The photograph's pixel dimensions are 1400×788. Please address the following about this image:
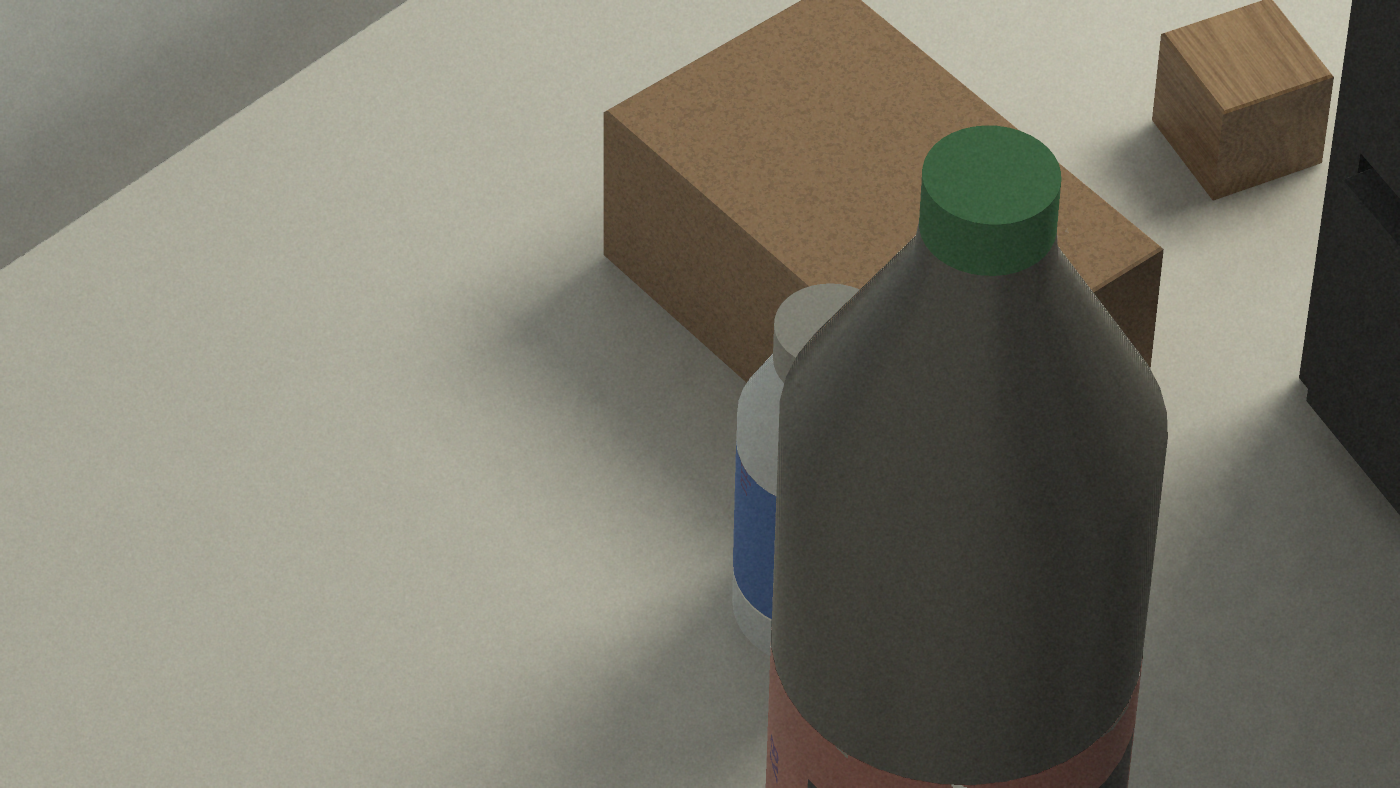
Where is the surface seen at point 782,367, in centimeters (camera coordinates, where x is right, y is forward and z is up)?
(2.1, 139.8, 0.7)

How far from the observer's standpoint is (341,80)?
5.300 ft

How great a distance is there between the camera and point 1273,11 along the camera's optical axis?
1587 millimetres

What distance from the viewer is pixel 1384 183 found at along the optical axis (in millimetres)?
1446

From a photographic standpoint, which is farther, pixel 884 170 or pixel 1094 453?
pixel 884 170

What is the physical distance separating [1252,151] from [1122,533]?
0.399m

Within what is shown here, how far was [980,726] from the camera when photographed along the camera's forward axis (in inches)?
48.21

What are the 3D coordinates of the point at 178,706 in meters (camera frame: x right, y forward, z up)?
(-0.141, 1.452, -0.085)

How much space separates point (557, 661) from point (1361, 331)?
23.7cm

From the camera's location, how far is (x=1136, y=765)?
1.442m

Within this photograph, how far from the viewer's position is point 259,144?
159.7 centimetres

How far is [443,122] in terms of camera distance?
1.604m

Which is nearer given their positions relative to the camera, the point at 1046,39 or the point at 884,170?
the point at 884,170

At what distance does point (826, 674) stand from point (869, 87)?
335 mm

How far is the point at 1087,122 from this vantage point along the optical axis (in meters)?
1.607

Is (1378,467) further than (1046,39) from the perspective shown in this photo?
No

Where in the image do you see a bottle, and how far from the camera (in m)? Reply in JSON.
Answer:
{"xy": [965, 506], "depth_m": 1.178}

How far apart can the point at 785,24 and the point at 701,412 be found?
11.6 centimetres
